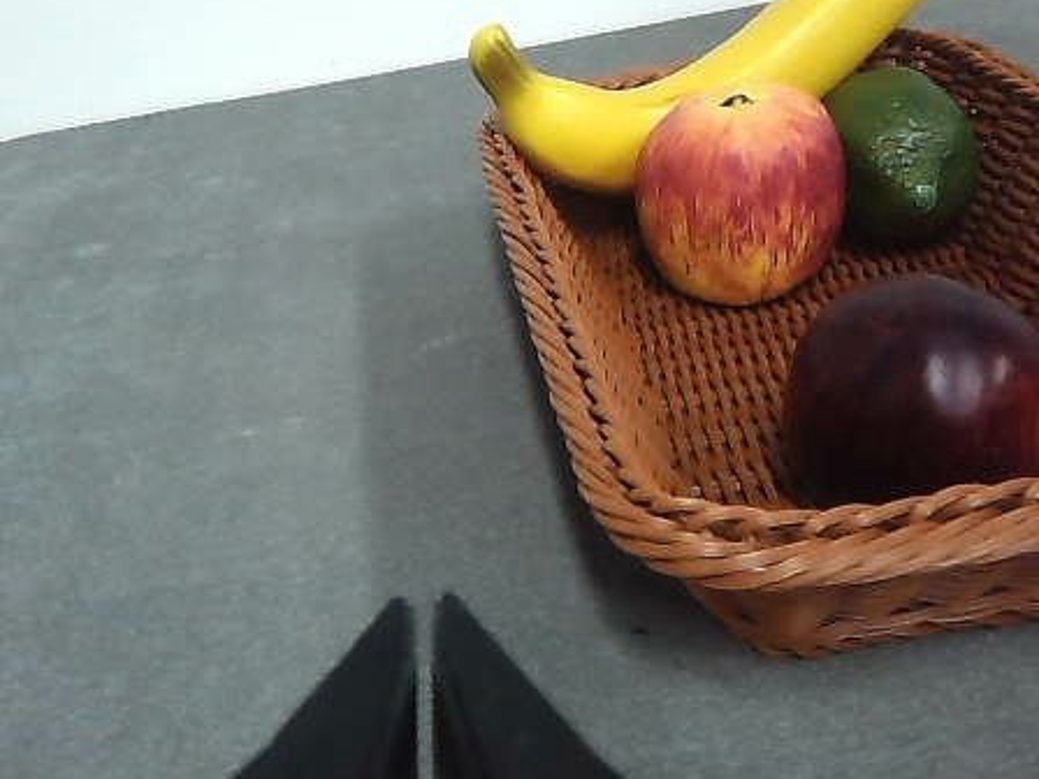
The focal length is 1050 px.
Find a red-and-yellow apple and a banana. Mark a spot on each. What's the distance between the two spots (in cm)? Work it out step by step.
Red-and-yellow apple: at (740, 170), depth ≈ 33.7 cm
Banana: at (580, 130), depth ≈ 39.2 cm
Offset in the image plane ≈ 5.0 cm
Depth offset = 39.2 − 33.7 = 5.5 cm
Straight-line distance = √(offset in the image plane² + depth offset²) = √(5.0² + 5.5²) = 7.4 cm
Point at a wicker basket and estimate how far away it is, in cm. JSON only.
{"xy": [664, 379], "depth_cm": 34.4}
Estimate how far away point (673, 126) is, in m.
0.36
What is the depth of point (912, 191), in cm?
35.8
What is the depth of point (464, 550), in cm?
30.7
